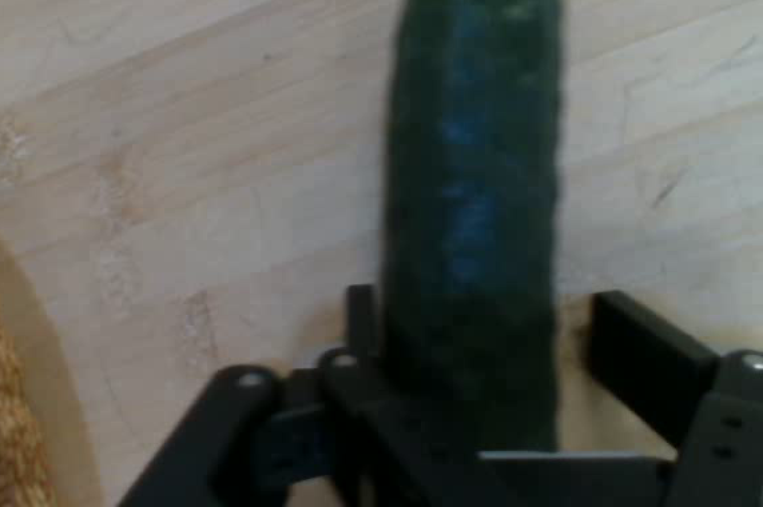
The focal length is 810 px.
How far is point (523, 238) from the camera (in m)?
0.164
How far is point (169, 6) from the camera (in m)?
0.236
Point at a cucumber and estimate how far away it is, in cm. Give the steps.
Location: (471, 180)
Opposite edges: (385, 160), (555, 162)
Apparent size = sqrt((555 - 385)**2 + (162 - 160)**2) = 170 px
Physical size ~ 3.6 cm
Distance from the camera = focal length * physical size / apparent size = 810 * 3.6 / 170 = 17.2 cm
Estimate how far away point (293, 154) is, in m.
0.222
